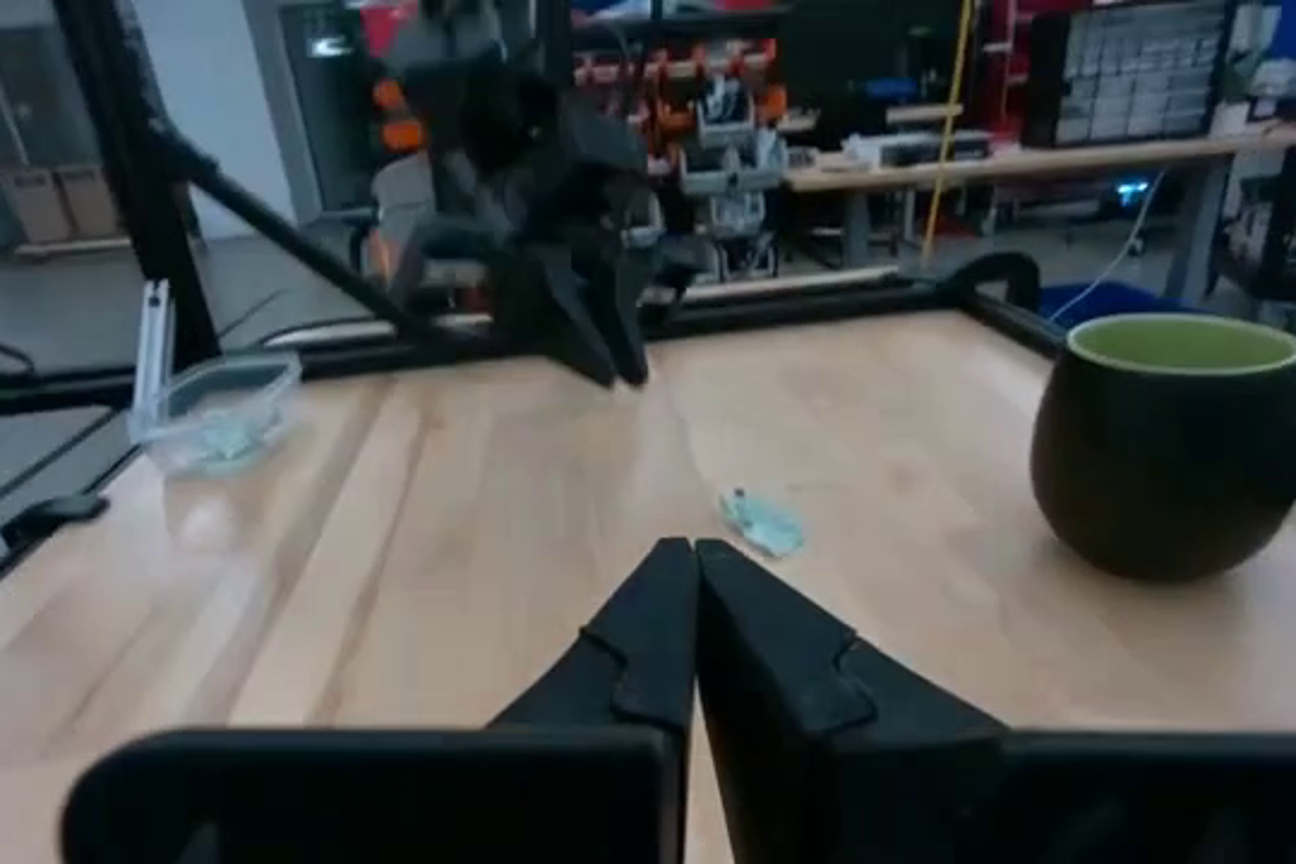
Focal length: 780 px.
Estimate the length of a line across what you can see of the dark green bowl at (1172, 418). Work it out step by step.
True size ≈ 12.4 cm
Edges: (1170, 315), (1170, 579)
Size in the image = 579 - 315 = 264 px
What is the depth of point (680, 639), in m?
0.074
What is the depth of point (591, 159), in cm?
39.9
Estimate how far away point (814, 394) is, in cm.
59.7
